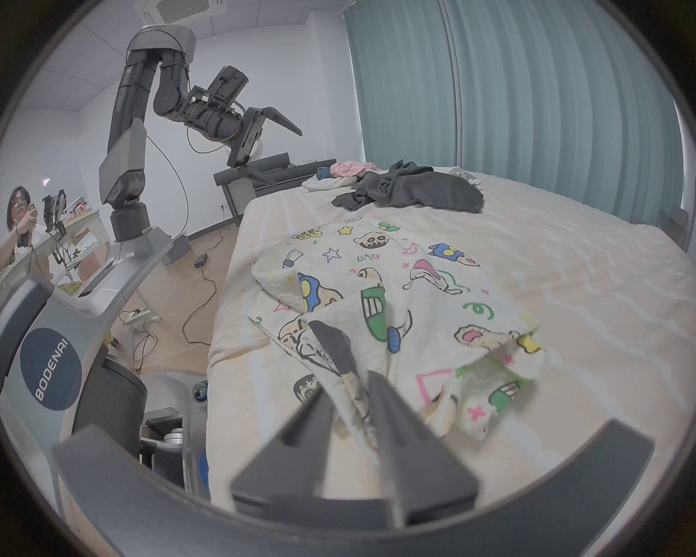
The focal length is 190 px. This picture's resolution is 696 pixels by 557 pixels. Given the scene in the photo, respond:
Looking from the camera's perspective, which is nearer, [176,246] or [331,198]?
[331,198]

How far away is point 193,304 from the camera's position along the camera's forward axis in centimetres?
99.6

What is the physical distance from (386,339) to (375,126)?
9.007ft

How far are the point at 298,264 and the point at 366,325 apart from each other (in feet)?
0.466

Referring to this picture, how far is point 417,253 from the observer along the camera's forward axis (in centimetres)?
18.2

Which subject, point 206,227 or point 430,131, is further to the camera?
point 206,227

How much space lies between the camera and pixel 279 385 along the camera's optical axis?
134mm

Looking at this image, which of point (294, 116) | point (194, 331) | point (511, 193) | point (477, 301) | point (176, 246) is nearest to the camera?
point (477, 301)

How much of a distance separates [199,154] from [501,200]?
3.026 m

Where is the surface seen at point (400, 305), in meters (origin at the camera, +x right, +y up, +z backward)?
(0.038, -0.019, -0.132)

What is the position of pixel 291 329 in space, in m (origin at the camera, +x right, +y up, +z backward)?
(-0.052, -0.047, -0.167)

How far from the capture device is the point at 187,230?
2186mm

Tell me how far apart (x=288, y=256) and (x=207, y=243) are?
2.393 meters

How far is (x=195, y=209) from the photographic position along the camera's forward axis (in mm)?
2107

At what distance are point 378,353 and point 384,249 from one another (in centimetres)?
12.8

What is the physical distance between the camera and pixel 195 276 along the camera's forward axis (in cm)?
131.2

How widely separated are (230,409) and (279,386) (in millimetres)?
53

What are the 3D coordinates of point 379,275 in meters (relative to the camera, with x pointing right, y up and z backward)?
(0.030, 0.003, -0.174)

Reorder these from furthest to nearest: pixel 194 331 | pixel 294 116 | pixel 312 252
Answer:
pixel 294 116, pixel 194 331, pixel 312 252

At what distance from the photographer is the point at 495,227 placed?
0.310m

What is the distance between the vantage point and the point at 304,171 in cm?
228.0

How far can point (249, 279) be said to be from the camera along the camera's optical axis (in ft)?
0.894

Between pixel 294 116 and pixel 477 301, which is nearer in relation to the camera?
pixel 477 301
